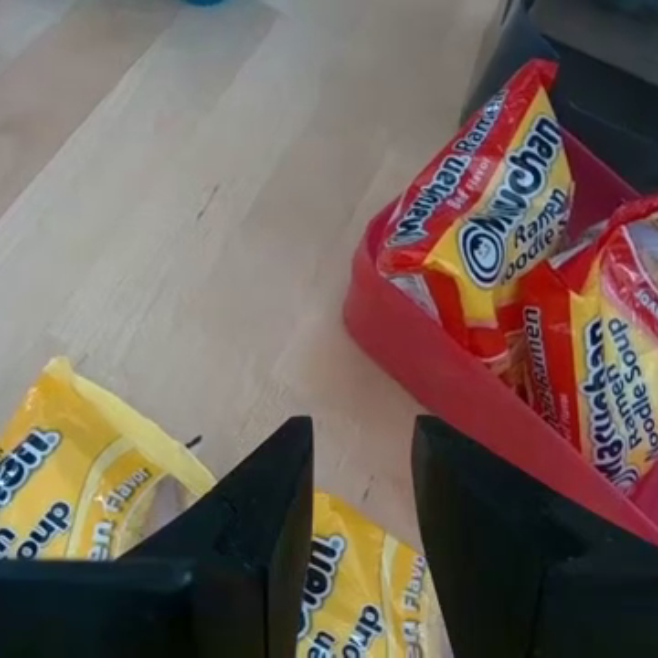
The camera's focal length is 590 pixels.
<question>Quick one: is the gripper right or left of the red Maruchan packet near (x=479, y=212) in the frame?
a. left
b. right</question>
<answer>a. left</answer>
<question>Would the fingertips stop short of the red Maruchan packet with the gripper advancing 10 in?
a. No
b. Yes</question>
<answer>a. No</answer>
